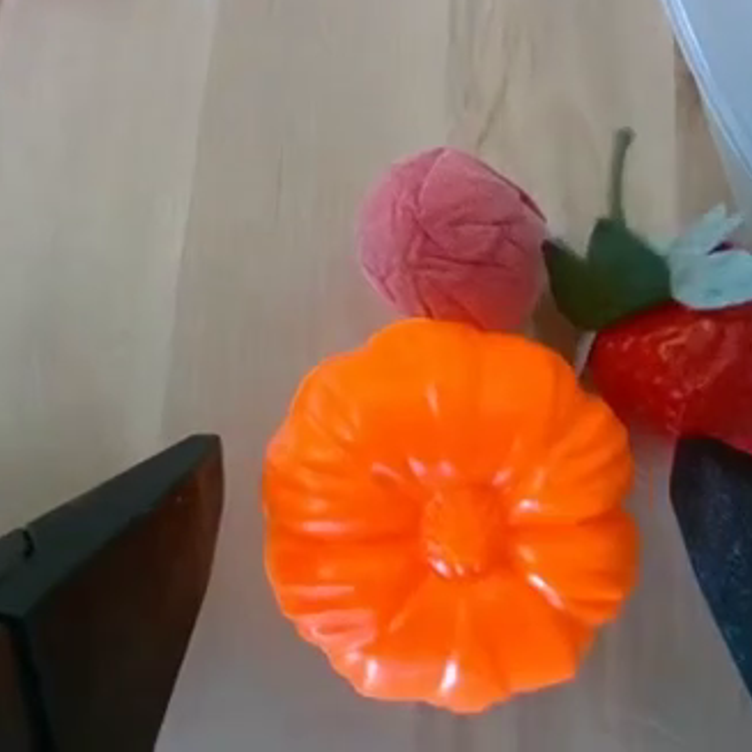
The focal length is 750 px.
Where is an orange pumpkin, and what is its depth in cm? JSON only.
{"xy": [449, 472], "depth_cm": 9.3}
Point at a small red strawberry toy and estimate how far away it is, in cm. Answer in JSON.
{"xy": [691, 313], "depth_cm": 10.4}
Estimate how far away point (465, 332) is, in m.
0.098
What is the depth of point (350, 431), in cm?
9.3
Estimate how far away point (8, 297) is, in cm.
13.2
